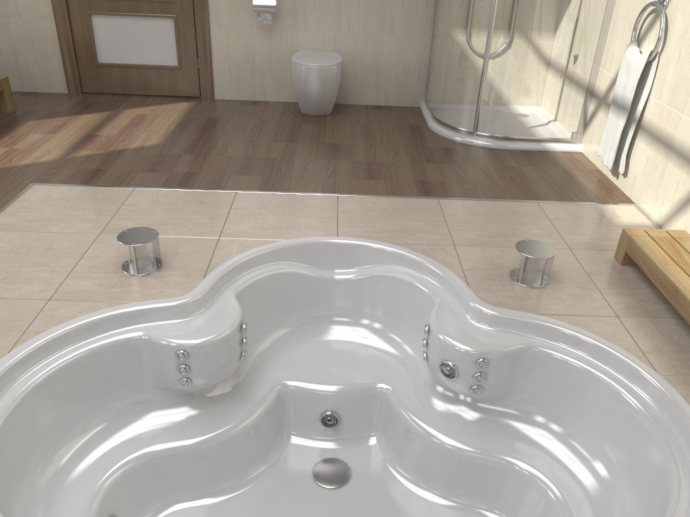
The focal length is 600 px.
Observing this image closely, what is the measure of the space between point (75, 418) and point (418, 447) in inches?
46.9

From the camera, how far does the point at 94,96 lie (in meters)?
4.35

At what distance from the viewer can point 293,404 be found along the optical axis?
2360 mm

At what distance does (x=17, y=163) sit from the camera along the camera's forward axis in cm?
316

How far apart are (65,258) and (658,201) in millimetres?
2625

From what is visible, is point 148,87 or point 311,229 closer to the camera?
point 311,229

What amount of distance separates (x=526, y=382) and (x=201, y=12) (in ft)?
11.0

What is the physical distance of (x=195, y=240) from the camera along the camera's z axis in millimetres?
2494

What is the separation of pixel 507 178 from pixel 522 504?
1781 millimetres

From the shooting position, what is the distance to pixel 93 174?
308 centimetres

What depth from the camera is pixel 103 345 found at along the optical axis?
196cm

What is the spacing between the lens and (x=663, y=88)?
2.80 metres

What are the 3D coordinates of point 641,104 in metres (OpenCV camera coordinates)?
(1.46, -0.76, 2.95)

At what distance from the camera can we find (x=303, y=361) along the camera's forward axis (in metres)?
2.45

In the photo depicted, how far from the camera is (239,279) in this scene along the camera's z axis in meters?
2.33

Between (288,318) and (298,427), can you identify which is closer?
(298,427)

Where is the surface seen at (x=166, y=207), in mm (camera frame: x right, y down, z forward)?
(-825, -239, 2768)

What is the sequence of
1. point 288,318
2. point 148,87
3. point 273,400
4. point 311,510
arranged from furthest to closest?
point 148,87 > point 288,318 > point 273,400 > point 311,510

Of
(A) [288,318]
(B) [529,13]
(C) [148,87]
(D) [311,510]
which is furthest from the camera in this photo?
(C) [148,87]

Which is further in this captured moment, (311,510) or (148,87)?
(148,87)

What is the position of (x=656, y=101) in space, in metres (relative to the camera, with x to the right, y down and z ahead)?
(1.49, -0.75, 2.86)

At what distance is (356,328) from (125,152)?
5.76 ft

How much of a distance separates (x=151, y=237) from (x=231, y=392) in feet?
2.14
